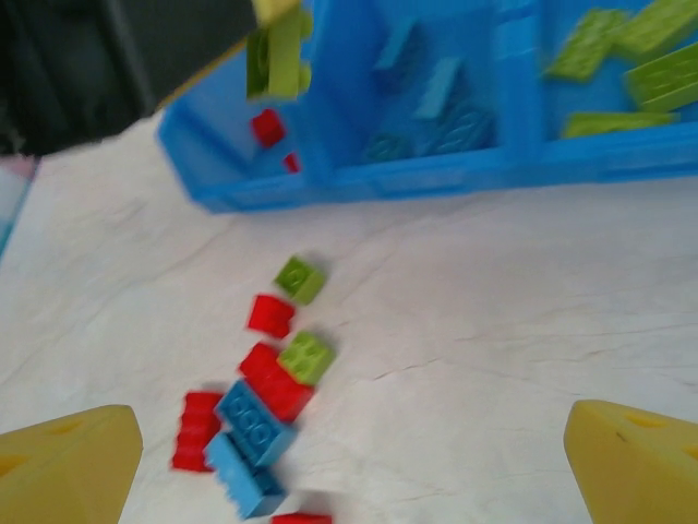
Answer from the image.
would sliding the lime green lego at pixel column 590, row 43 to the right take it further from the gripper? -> Yep.
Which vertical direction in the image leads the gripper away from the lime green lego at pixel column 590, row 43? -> Down.
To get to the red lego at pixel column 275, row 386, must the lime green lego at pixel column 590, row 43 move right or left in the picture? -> Left.
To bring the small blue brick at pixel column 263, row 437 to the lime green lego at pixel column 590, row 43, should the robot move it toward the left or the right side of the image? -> Right.
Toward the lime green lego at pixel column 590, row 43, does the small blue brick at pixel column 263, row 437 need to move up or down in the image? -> Up.
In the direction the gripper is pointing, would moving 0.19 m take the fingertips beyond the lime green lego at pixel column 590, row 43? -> Nope.
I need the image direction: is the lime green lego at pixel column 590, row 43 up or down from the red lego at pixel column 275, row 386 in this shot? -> Up.
